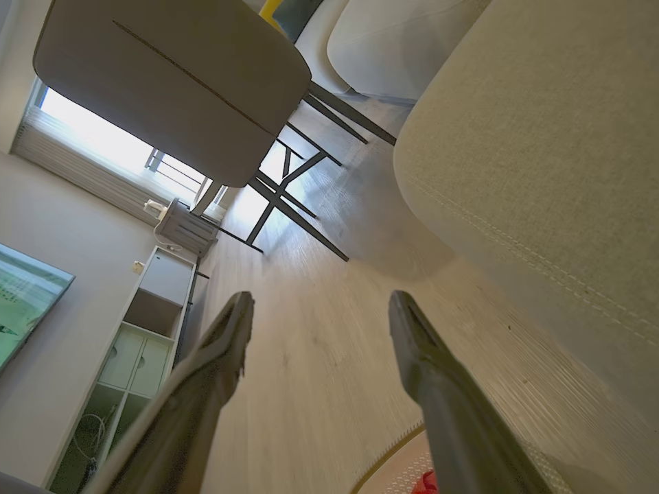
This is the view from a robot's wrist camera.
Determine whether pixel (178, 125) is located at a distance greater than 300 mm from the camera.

Yes

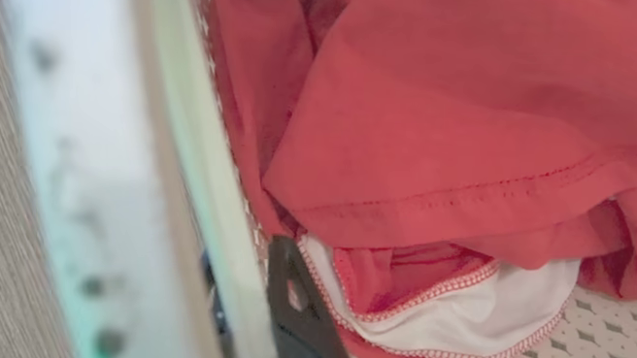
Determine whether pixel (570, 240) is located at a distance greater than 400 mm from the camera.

No

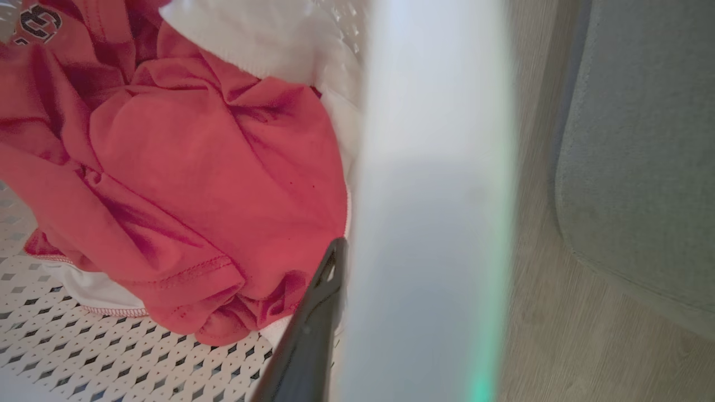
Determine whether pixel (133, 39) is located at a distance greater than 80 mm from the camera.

Yes

